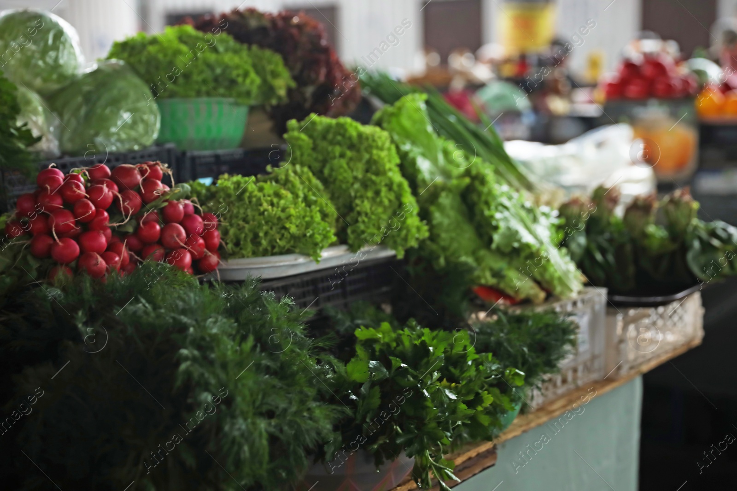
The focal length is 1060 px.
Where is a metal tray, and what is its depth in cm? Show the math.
Pixel: (298, 262)
Edge pixels: (217, 272), (394, 252)
Size in the image = sqrt((394 - 217)^2 + (272 - 252)^2) = 178 px
Physical size ≈ 22.7 cm
Distance from the camera = focal length * physical size / size in the image = 1060 * 22.7 / 178 = 135.2 cm
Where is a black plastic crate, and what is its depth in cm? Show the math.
Pixel: (339, 285)
Edge pixels: (261, 288), (395, 278)
Size in the image = sqrt((395 - 261)^2 + (288 - 278)^2) = 134 px
Physical size ≈ 18.4 cm
Distance from the camera = focal length * physical size / size in the image = 1060 * 18.4 / 134 = 145.6 cm
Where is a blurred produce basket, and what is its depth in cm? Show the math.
Pixel: (652, 331)
Edge pixels: (606, 352), (702, 307)
Size in the image = sqrt((702 - 606)^2 + (352 - 307)^2) = 106 px
Physical size ≈ 17.1 cm
Distance from the camera = focal length * physical size / size in the image = 1060 * 17.1 / 106 = 171.0 cm
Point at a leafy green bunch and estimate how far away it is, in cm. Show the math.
Pixel: (476, 213)
Edge pixels: (382, 110), (560, 295)
Size in the image = sqrt((560 - 382)^2 + (295 - 110)^2) = 257 px
Physical size ≈ 38.1 cm
Distance from the camera = focal length * physical size / size in the image = 1060 * 38.1 / 257 = 157.1 cm
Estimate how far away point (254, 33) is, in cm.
169.2
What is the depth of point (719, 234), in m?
1.812
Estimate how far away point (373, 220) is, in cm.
143.3
